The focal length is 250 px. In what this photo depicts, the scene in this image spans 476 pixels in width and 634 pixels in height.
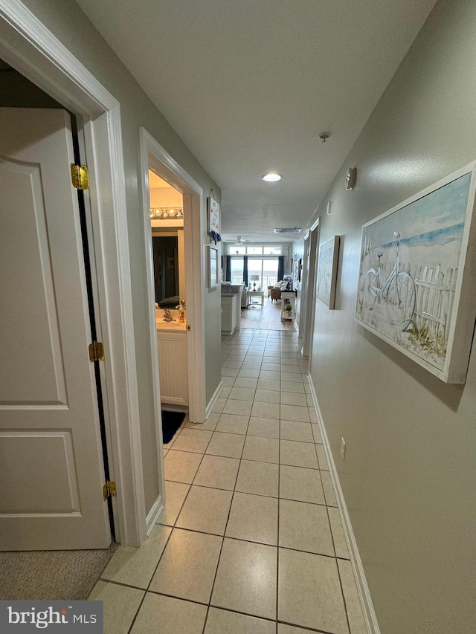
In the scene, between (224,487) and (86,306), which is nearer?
(86,306)

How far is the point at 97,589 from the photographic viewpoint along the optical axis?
1201 millimetres

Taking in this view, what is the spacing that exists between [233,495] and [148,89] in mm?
2431

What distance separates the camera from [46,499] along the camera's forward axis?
1299 millimetres

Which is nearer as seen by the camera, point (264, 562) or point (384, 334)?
point (384, 334)

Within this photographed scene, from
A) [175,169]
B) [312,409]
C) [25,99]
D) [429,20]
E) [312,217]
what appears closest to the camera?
[429,20]

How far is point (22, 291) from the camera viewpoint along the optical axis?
3.58ft

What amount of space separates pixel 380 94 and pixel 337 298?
4.13ft

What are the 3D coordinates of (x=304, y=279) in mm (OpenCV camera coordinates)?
(1368, -764, 5211)

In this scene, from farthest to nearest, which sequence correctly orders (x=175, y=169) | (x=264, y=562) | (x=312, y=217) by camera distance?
(x=312, y=217)
(x=175, y=169)
(x=264, y=562)

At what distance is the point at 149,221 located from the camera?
1355mm

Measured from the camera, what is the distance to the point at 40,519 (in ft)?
4.35

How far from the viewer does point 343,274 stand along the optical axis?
1.92 metres

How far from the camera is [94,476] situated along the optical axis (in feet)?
4.22

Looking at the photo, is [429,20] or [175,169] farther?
[175,169]

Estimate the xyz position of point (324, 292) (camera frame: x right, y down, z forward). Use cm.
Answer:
(86, -24, 252)

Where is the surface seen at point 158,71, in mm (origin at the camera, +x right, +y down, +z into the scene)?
(-359, -1102, 1139)

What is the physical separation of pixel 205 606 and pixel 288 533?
1.82 ft

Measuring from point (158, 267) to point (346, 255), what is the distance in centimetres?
199

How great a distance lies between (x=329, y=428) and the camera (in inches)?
82.5

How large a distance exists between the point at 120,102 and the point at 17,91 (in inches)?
15.9

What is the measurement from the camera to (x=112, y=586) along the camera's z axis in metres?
1.21

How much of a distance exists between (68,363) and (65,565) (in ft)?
3.51
